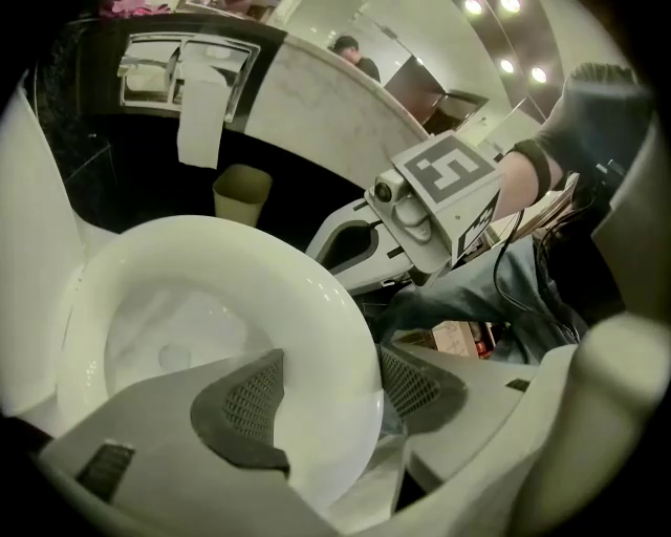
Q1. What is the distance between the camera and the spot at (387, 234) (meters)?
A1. That's 0.136 m.

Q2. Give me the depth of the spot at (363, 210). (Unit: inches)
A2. Estimated at 6.0 in.

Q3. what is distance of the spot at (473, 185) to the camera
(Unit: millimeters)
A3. 79 mm.

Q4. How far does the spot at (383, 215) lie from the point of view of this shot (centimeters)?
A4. Close to 14.0 cm.

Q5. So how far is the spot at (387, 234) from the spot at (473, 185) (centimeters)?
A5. Looks like 7.8 cm.

